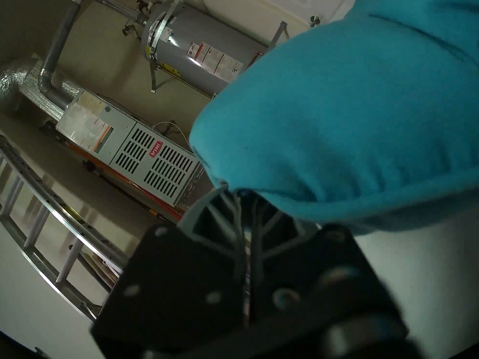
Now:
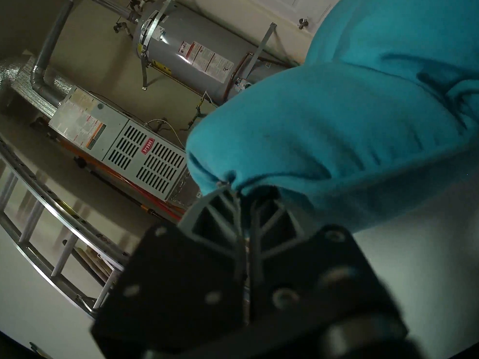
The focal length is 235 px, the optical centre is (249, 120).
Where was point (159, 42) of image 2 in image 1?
[167, 44]
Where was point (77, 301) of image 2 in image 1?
[81, 308]
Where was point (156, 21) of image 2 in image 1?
[163, 22]
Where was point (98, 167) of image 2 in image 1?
[106, 171]
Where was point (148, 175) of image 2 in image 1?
[156, 179]
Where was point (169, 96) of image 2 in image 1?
[178, 99]
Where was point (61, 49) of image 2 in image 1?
[70, 53]
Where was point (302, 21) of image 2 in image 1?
[313, 18]
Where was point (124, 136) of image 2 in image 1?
[131, 139]
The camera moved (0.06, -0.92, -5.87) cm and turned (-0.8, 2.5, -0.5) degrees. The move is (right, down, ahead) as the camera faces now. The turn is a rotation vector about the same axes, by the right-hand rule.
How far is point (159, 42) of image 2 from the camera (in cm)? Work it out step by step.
In image 1: (167, 44)
Lens distortion: small
With the camera's turn undone = (167, 44) rotated by (0.8, -2.5, 0.5) degrees = (156, 38)
Shift in y = 38 - 42 = -4 px, too small to triangulate
Estimated depth ≈ 187.9 cm
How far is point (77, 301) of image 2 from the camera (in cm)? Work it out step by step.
In image 1: (81, 308)
Lens distortion: too large to triangulate
Estimated depth ≈ 98.8 cm
